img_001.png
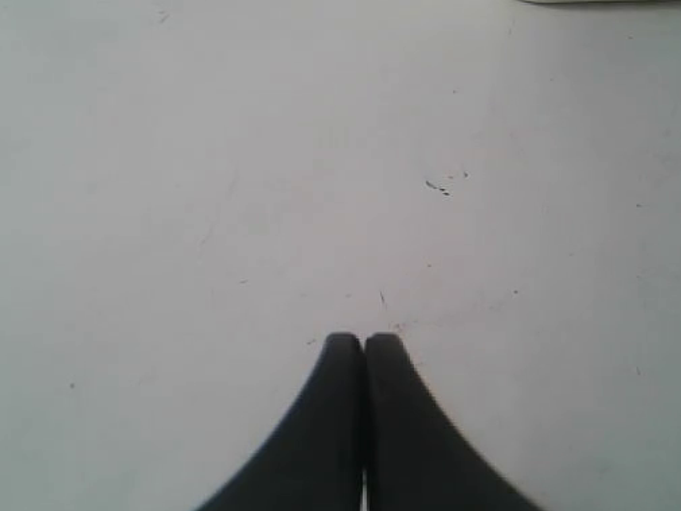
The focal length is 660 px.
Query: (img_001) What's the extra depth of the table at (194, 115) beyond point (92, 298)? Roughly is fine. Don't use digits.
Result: Eight centimetres
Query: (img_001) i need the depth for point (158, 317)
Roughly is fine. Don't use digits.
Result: Twenty-nine centimetres
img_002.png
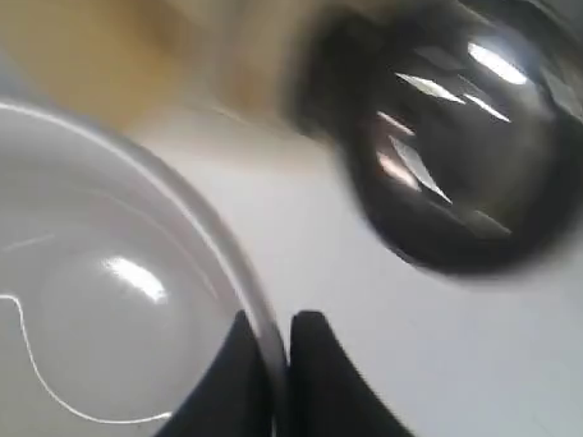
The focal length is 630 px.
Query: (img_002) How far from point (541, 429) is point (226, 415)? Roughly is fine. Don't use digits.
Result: Twenty-six centimetres
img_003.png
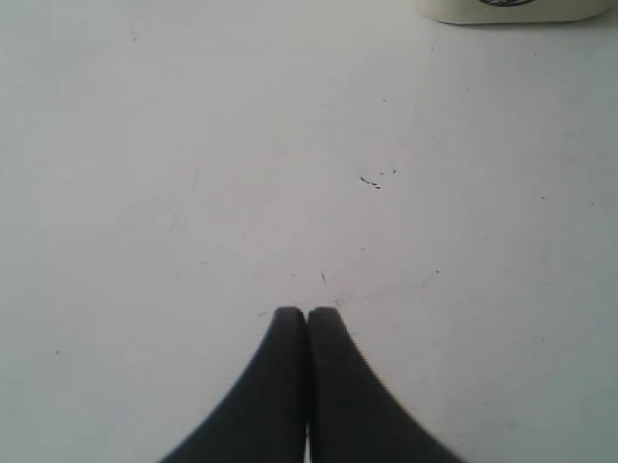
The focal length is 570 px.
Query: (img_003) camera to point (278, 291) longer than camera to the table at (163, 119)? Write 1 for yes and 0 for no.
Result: 0
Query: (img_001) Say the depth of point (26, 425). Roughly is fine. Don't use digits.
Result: Twenty-six centimetres
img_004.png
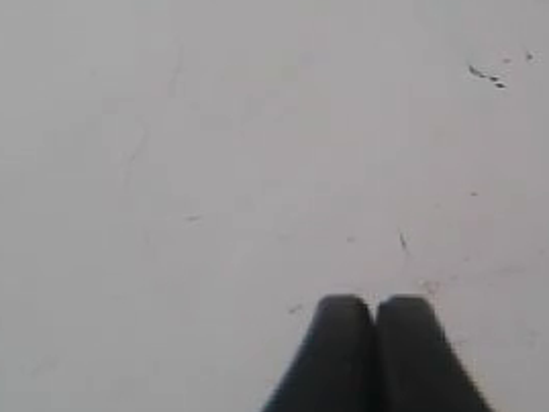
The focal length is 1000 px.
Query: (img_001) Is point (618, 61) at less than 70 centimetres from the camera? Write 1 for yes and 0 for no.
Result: 1
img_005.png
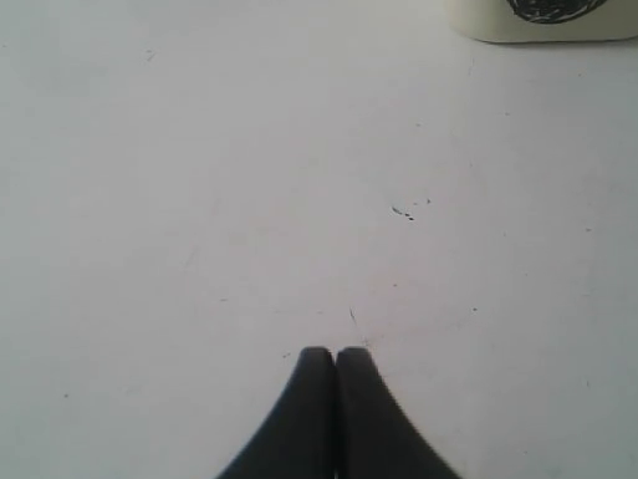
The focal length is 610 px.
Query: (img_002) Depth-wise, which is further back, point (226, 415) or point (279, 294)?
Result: Point (279, 294)
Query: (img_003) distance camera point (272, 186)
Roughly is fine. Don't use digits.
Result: Thirty-three centimetres
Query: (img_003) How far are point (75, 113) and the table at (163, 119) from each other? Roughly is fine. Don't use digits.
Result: Seven centimetres
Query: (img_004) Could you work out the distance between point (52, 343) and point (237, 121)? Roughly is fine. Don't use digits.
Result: Nine centimetres
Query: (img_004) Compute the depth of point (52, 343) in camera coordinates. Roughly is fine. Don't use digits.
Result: Twenty-eight centimetres
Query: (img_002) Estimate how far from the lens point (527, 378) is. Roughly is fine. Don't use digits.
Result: Thirty centimetres
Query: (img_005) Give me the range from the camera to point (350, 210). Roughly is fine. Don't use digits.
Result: Thirty-three centimetres
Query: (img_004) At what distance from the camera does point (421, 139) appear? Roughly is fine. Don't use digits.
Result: Thirty centimetres
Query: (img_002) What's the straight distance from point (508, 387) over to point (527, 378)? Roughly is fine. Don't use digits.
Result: One centimetre
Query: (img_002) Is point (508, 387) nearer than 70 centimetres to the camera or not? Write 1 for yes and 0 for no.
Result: 1
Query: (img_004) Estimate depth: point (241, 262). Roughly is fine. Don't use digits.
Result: Twenty-nine centimetres
